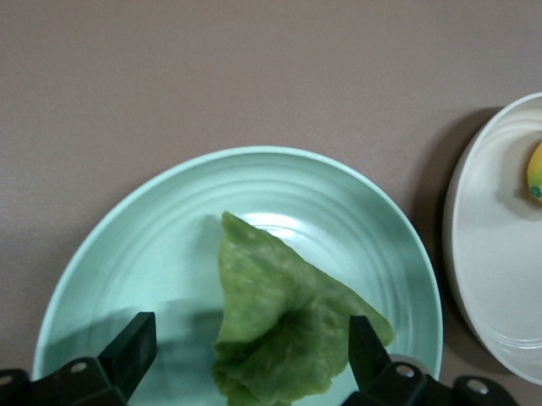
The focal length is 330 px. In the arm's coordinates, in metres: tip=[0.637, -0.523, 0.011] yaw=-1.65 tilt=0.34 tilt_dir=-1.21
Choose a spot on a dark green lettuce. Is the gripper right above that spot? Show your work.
Dark green lettuce: at (279, 339)
Spot straight below the gripper: (253, 330)
Gap right in the image ≈ 0.010 m
Gap up in the image ≈ -0.002 m
Image right, in the arm's axes = (cos(yaw), sin(yaw)) = (cos(-1.65), sin(-1.65)) = (-0.079, -0.997)
Image up, in the arm's axes = (-sin(yaw), cos(yaw)) = (0.997, -0.079)
Move = gap right × image right + gap up × image up = 0.010 × (-0.079, -0.997) + (-0.002) × (0.997, -0.079) = (-0.003, -0.010) m
New position = tip + move = (0.637, -0.523) + (-0.003, -0.010) = (0.634, -0.533) m
Distance to move = √((-0.003)² + (-0.010)²) = 0.010 m
Lined up (within 0.02 m)? 0.010 < 0.02, so yes
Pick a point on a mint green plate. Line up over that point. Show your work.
Mint green plate: at (152, 245)
Spot straight below the gripper: (253, 330)
Gap right in the image ≈ -0.048 m
Gap up in the image ≈ 0.044 m
Image right, in the arm's axes = (cos(yaw), sin(yaw)) = (cos(-1.65), sin(-1.65)) = (-0.079, -0.997)
Image up, in the arm's axes = (-sin(yaw), cos(yaw)) = (0.997, -0.079)
Move = gap right × image right + gap up × image up = -0.048 × (-0.079, -0.997) + 0.044 × (0.997, -0.079) = (0.048, 0.044) m
New position = tip + move = (0.637, -0.523) + (0.048, 0.044) = (0.685, -0.479) m
Distance to move = √(0.048² + 0.044²) = 0.065 m
Lined up before moving (within 0.02 m)? 0.065 ≥ 0.02, so no
